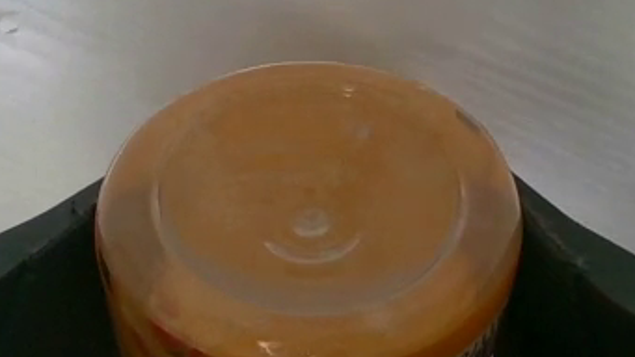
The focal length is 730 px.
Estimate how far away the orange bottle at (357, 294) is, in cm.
10.4
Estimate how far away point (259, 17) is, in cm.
16.7
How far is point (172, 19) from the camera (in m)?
0.17
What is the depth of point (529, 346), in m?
0.10
